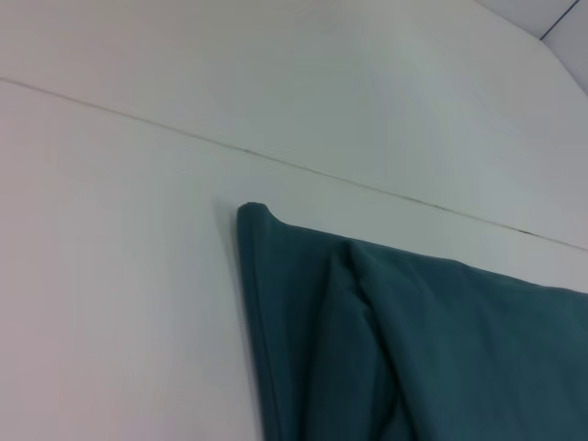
Tell me the distance from the camera to point (572,92). (Unit: cm) Leave out the unit.
95.7
Tell me the distance from the camera to point (299,134). (Unit: cm) Leave out the unit.
40.8
Tell me the distance from the camera to point (109,130). (Unit: cm) Leave out the unit.
30.8
Tell me the distance from the camera to point (16,383). (Unit: cm) Leave out the unit.
20.3
Tell me the distance from the camera to point (136,94). (Unit: cm) Leave out the unit.
34.0
Tell me the distance from the camera to point (106,209). (Unit: cm) Leave out the unit.
27.3
What's the distance from my viewpoint to point (377,325)? (Unit: cm) Leave out the unit.
27.5
If you stretched a string from point (16,383) straight to point (109,130), how long would it be? (Unit: cm) Leave out the unit.
15.2
